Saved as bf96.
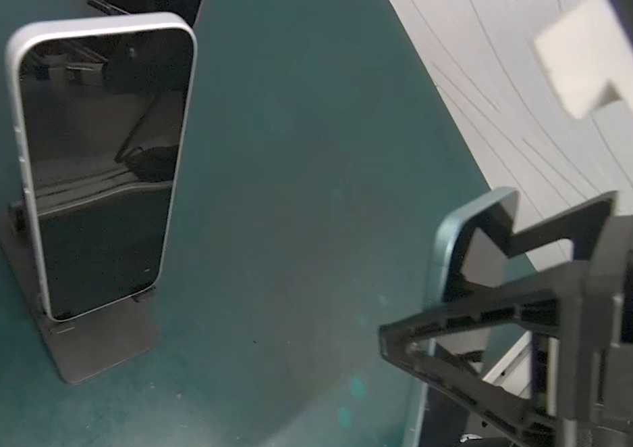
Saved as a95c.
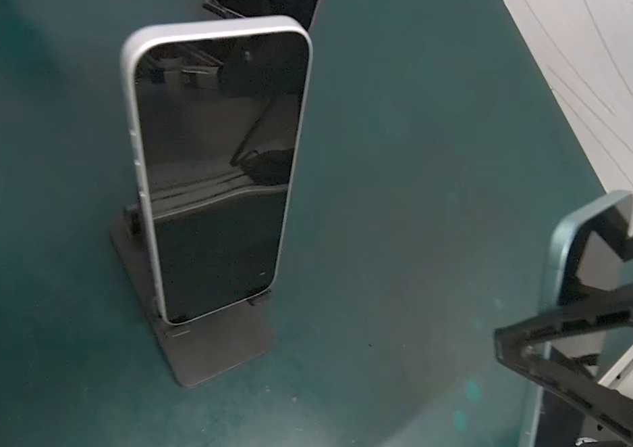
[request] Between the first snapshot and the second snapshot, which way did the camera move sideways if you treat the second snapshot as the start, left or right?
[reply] Right.
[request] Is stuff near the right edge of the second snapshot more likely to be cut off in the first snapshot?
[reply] No.
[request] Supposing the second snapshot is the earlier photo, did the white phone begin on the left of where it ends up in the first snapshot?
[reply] No.
